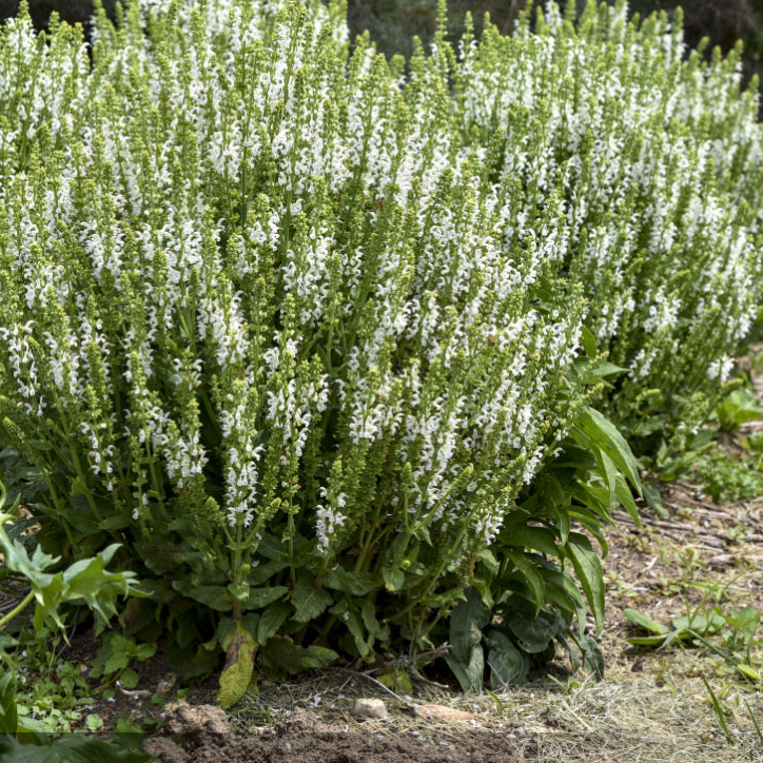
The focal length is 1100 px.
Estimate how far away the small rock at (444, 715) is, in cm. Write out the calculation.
Edge pixels: (413, 709), (476, 719)
Real size ≈ 14.1 cm
Size in pixels = √((476 − 413)² + (719 − 709)²) = 64 px
Distance = focal length × real size ÷ size in pixels = 1100 × 14.1 ÷ 64 = 242.3 cm
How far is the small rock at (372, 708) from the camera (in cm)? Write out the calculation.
Edge pixels: (352, 709), (387, 709)
Real size ≈ 7.9 cm
Size in pixels = 387 − 352 = 35 px
Distance = focal length × real size ÷ size in pixels = 1100 × 7.9 ÷ 35 = 248.3 cm
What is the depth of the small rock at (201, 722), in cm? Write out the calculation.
Edge pixels: (163, 718), (229, 722)
Real size ≈ 13.2 cm
Size in pixels = √((229 − 163)² + (722 − 718)²) = 66 px
Distance = focal length × real size ÷ size in pixels = 1100 × 13.2 ÷ 66 = 220.0 cm
